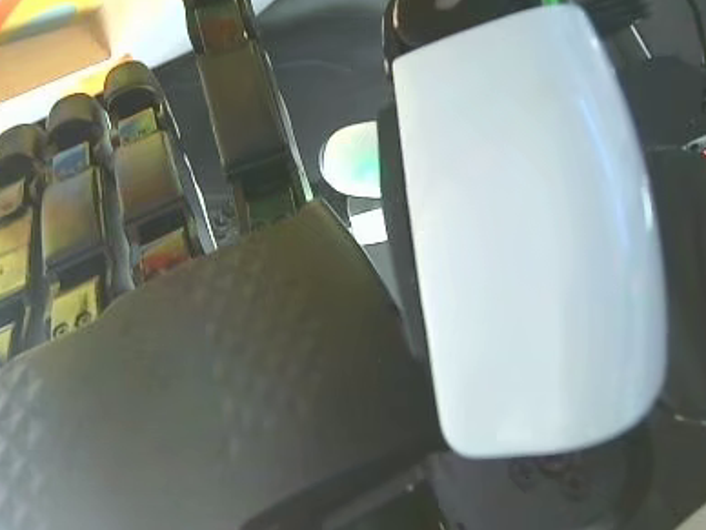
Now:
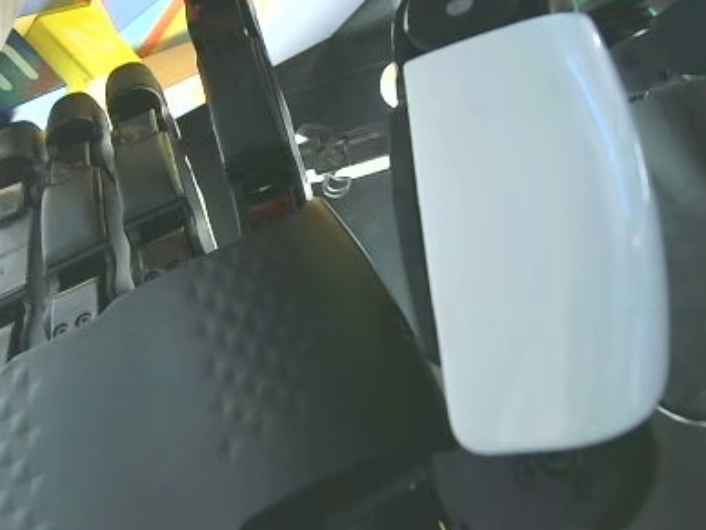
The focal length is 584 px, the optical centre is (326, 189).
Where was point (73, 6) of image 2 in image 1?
out of view
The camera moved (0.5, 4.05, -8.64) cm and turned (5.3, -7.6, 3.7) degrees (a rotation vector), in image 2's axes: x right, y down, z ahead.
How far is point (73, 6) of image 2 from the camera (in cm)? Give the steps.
Match in image 1: out of view, so can't triangulate
Estimated depth ≈ 20.4 cm
